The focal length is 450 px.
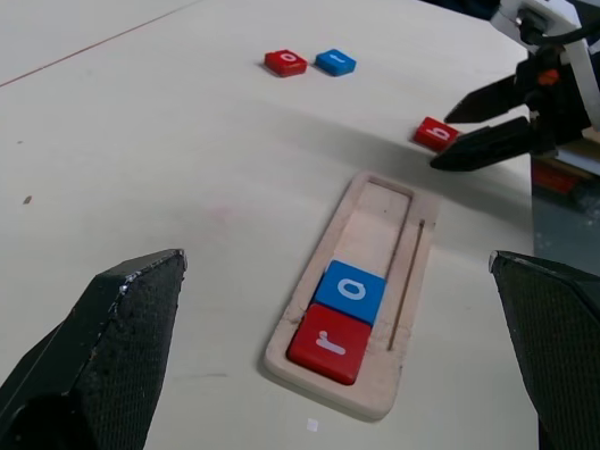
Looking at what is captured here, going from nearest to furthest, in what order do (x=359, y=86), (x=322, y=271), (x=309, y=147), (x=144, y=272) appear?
(x=144, y=272), (x=322, y=271), (x=309, y=147), (x=359, y=86)

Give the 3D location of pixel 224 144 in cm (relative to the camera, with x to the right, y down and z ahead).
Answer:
(-5.4, -5.8, 32.6)

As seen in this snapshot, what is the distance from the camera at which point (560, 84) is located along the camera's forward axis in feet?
0.96

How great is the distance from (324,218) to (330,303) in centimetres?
7.6

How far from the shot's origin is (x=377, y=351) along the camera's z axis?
0.21 meters

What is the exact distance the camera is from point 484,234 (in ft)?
1.00

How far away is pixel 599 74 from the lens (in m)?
0.28

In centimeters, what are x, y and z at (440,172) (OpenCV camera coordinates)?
(11.0, -4.2, 35.4)

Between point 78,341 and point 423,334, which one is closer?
point 78,341

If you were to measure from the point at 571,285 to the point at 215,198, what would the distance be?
229mm

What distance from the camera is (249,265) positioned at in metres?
0.24

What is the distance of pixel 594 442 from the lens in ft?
0.22

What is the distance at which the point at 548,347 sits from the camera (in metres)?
0.08

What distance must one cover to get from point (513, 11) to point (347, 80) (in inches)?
7.20

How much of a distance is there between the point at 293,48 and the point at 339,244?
0.30 meters

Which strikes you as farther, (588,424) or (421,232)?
(421,232)

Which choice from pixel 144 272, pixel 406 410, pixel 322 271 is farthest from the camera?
pixel 322 271

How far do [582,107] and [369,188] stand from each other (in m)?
0.15

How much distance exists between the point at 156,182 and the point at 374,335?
0.16m

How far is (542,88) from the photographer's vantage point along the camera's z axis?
30.0 centimetres

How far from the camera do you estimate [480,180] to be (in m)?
0.36

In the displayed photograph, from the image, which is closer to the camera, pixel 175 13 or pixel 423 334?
pixel 423 334

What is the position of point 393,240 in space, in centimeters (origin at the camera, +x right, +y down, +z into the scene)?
(5.8, 0.9, 27.9)
